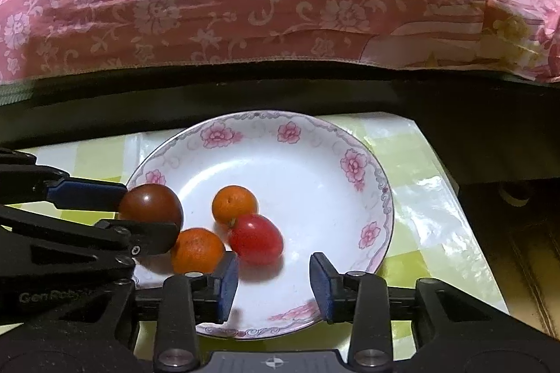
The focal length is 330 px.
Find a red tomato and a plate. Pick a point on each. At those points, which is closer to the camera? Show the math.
Red tomato: at (255, 239), depth: about 19.3 cm
Plate: at (369, 173), depth: about 22.2 cm
Depths: 19.3 < 22.2
Closer to the camera: red tomato
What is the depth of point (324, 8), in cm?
25.5
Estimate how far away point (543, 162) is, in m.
0.374
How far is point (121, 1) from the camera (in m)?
0.241
